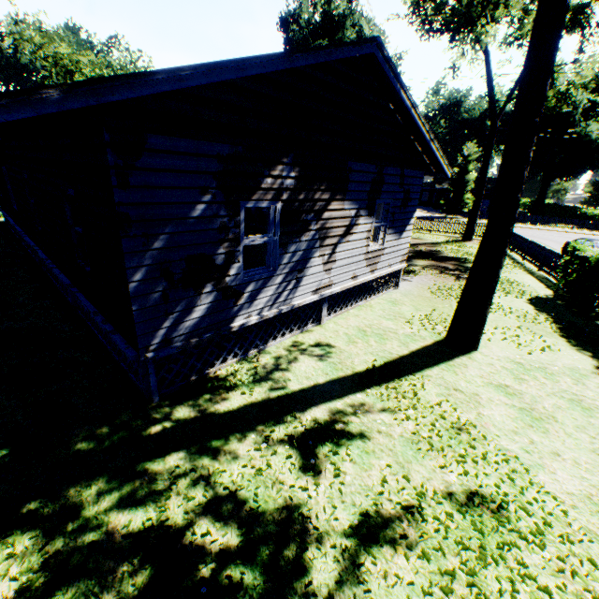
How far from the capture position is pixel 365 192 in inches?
333

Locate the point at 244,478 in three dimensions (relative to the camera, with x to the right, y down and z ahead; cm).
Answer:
(-79, 260, 434)

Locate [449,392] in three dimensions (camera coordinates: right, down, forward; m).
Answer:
(3.24, 2.01, 6.46)

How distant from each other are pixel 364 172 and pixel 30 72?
116 m

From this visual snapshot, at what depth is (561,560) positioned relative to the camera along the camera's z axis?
364cm

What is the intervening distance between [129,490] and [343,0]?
61.9 m

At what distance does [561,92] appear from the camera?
18984mm

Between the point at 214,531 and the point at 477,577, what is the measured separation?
3.11m

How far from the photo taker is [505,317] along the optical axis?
10.4 meters

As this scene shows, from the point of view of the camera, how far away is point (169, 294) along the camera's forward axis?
513cm

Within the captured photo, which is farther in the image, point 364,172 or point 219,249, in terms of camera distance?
point 364,172

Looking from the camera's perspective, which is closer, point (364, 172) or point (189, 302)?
point (189, 302)

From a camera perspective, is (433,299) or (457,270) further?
(457,270)

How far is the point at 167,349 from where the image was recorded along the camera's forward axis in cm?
533

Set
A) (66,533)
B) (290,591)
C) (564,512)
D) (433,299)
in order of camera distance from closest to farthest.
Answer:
(290,591) → (66,533) → (564,512) → (433,299)

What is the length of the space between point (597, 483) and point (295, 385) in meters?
5.13

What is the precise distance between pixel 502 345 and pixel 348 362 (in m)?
4.77

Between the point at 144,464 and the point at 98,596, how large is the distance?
4.99ft

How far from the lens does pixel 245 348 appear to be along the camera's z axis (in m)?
7.50

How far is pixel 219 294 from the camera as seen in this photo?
589 cm

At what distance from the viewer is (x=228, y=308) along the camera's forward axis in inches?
243

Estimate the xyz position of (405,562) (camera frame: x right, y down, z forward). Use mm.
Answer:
(1251, 3092, 3527)

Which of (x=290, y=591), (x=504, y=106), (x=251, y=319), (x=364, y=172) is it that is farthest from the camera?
(x=504, y=106)
